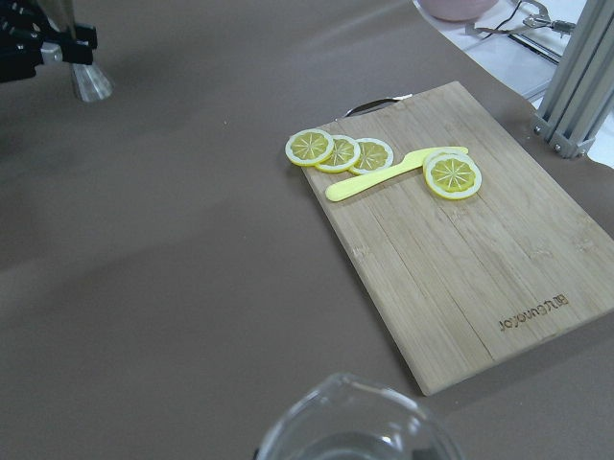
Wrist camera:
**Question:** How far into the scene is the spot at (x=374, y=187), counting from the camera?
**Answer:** about 19.1in

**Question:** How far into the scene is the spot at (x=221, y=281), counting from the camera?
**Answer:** about 17.7in

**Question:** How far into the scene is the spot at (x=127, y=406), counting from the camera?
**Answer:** about 15.1in

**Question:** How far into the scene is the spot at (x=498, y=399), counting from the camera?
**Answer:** about 14.5in

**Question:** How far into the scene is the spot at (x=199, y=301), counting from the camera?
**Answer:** about 17.3in

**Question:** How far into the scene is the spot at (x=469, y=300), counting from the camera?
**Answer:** about 15.9in

